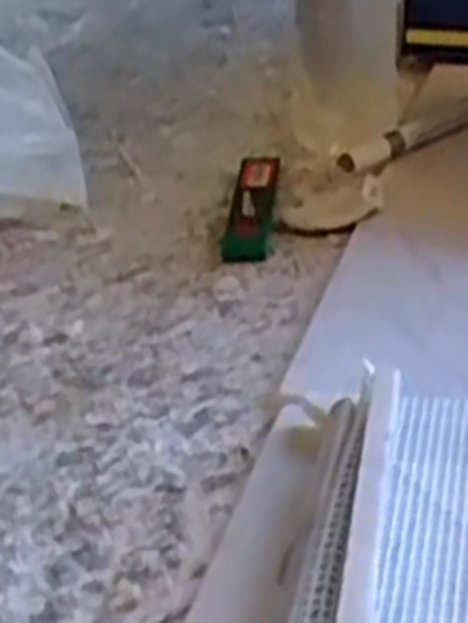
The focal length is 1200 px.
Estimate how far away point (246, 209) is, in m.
0.655
